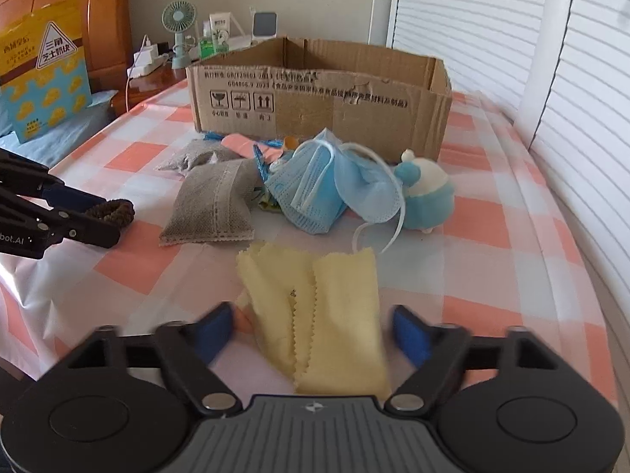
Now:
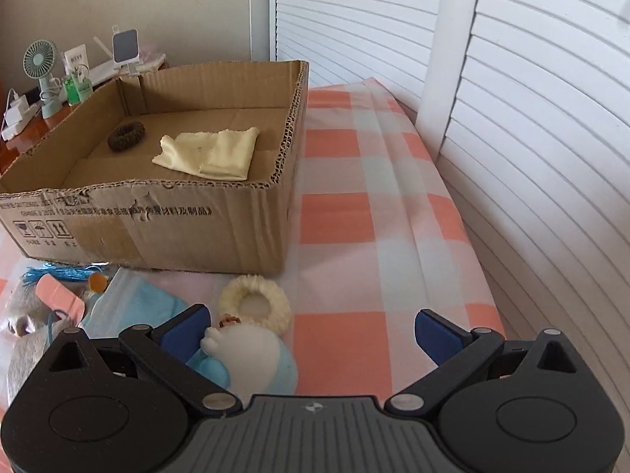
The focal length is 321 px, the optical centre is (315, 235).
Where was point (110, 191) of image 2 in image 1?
[337, 75]
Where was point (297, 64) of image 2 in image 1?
[433, 60]
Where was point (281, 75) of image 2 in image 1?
[420, 65]
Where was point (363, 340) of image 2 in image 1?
[489, 215]
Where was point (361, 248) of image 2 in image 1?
[482, 173]
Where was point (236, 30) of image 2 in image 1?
[357, 37]
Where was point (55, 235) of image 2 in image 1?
[254, 107]
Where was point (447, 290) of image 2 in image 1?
[539, 207]
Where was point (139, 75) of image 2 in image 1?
[304, 39]
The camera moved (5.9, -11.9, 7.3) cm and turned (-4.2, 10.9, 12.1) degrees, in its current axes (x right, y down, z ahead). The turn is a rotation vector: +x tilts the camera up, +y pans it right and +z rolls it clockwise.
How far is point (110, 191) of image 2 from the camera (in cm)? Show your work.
Same point in image 1: (337, 75)
Lens distortion: too large to triangulate
Estimated depth ≈ 15.2 cm
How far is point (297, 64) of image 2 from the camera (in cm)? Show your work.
Same point in image 1: (433, 60)
Lens distortion: too large to triangulate
Estimated depth ≈ 32.6 cm
